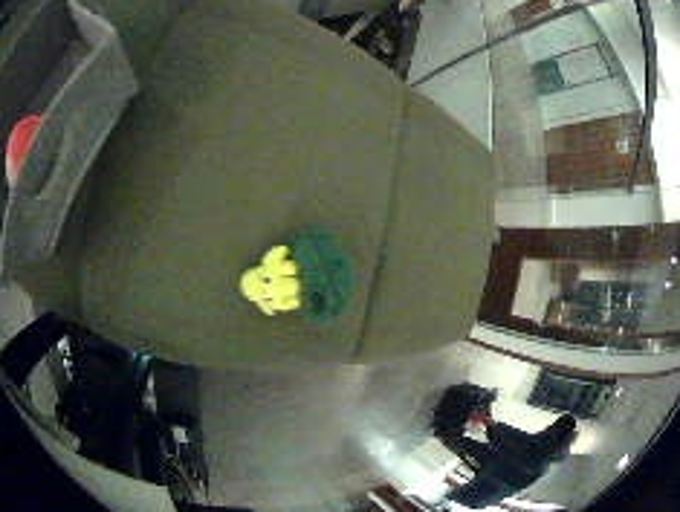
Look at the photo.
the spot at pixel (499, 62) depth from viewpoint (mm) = 1423
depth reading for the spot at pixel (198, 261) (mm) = 303
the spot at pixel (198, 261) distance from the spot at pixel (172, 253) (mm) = 43
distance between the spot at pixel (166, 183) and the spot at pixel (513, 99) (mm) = 2678
